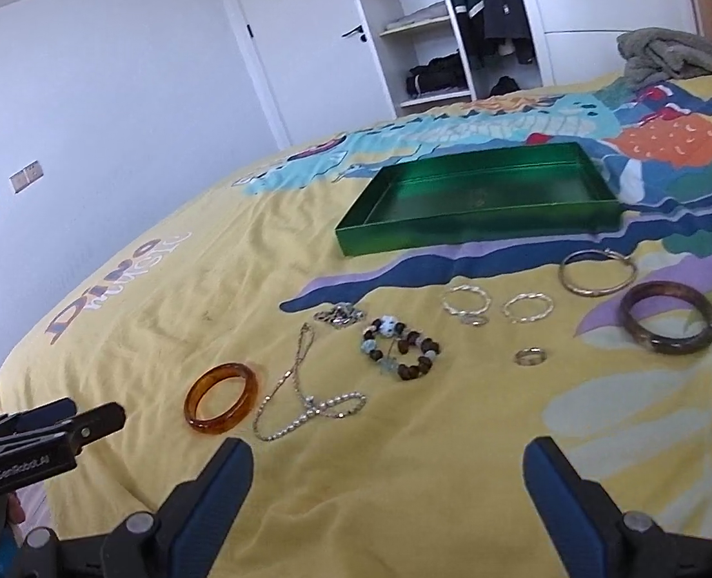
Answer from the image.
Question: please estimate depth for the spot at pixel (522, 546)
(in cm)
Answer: 14.6

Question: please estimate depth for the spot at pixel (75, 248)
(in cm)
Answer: 154.8

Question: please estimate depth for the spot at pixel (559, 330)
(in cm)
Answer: 25.1

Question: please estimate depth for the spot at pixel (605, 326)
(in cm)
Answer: 23.5

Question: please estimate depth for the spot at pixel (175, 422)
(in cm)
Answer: 32.2

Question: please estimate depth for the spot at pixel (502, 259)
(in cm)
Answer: 35.3

